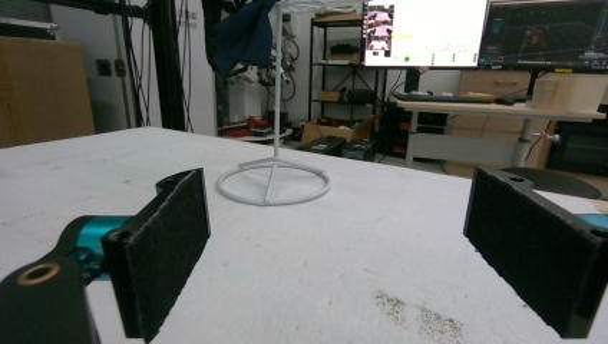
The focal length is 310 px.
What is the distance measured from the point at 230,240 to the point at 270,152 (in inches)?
11.15

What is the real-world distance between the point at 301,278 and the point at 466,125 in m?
2.47

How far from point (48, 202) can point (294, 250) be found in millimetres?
262

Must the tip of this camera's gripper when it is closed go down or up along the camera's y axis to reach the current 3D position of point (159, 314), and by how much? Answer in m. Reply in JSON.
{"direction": "down", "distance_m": 0.025}

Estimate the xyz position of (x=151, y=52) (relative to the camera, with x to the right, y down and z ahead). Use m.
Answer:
(-0.743, -0.579, 1.506)

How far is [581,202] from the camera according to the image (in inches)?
13.62

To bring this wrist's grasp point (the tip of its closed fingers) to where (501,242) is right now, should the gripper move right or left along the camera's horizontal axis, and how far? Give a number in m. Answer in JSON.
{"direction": "right", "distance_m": 0.045}

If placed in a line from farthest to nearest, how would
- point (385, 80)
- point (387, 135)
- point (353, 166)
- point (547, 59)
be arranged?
point (385, 80)
point (387, 135)
point (547, 59)
point (353, 166)

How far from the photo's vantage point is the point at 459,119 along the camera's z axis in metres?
2.34

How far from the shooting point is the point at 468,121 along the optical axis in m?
2.31

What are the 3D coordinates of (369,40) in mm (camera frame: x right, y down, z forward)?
(347, -695, 1654)

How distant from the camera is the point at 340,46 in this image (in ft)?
10.01

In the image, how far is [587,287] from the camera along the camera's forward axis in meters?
0.06

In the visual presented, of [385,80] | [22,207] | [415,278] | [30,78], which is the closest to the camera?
[415,278]

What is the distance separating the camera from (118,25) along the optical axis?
1.96 metres

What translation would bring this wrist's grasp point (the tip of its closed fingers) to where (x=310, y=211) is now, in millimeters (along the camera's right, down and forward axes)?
(-2, 34, 200)

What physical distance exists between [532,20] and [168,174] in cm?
179.1

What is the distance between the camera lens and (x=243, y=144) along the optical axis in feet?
1.87

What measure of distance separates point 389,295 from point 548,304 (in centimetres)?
13.7

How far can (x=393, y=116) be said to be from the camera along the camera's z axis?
8.928ft

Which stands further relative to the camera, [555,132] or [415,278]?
[555,132]

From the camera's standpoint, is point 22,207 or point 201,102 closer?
point 22,207

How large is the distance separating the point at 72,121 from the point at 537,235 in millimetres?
2289

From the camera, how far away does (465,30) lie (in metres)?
1.54

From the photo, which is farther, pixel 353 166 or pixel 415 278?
pixel 353 166

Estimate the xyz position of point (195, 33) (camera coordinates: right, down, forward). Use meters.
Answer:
(-0.807, -1.026, 2.310)

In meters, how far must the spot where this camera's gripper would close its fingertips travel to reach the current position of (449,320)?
0.13
